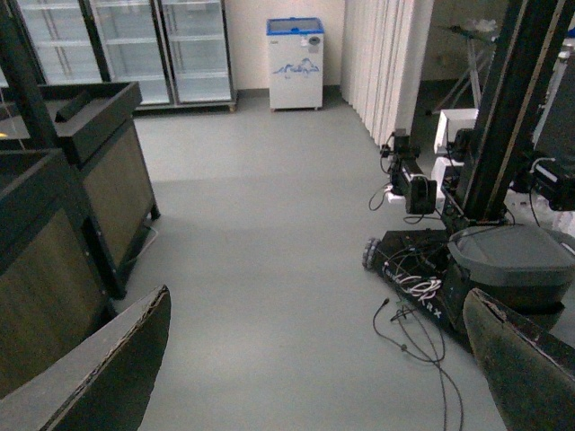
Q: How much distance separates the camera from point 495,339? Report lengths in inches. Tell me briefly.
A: The distance between the lens and point 495,339 is 3.4 inches.
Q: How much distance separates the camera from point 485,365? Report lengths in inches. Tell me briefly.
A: The distance between the lens and point 485,365 is 3.6 inches.
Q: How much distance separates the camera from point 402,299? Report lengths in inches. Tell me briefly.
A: The distance between the lens and point 402,299 is 54.2 inches.
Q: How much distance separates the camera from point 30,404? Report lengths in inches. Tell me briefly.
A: The distance between the lens and point 30,404 is 2.4 inches.
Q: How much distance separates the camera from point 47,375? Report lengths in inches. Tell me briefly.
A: The distance between the lens and point 47,375 is 2.6 inches.
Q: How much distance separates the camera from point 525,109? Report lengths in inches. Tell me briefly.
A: The distance between the lens and point 525,109 is 38.4 inches.
